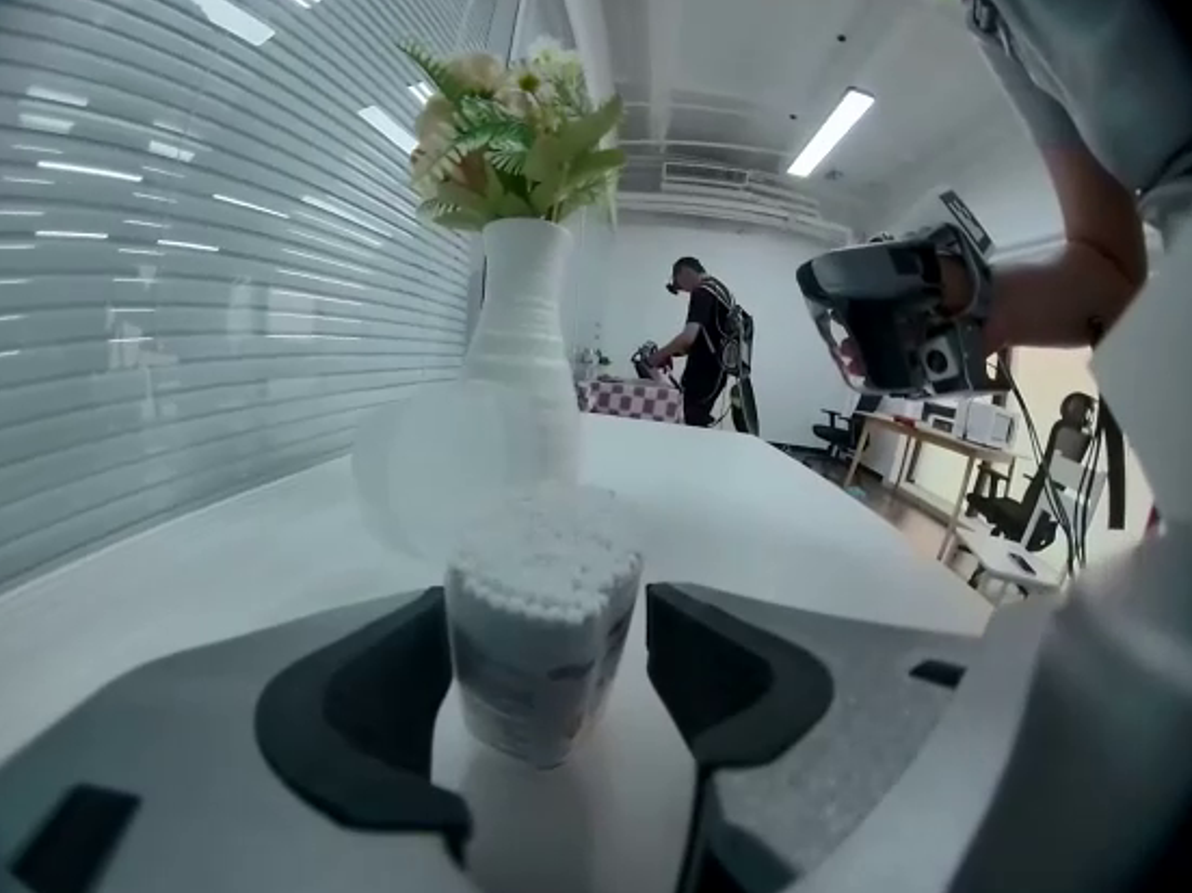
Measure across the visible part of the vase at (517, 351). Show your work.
Physical span ≈ 6.1 cm
Endpoints: (467, 354), (564, 350)
Span in pixels = sqrt((564 - 467)^2 + (354 - 350)^2) = 97 px
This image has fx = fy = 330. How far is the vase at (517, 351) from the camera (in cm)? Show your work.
Depth = focal length * physical span / span in pixels = 330 * 6.1 / 97 = 20.8 cm
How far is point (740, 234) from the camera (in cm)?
324.6
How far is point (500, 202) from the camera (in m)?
0.166
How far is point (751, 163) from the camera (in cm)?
251.9
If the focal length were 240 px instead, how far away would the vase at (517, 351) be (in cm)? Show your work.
Depth = focal length * physical span / span in pixels = 240 * 6.1 / 97 = 15.1 cm
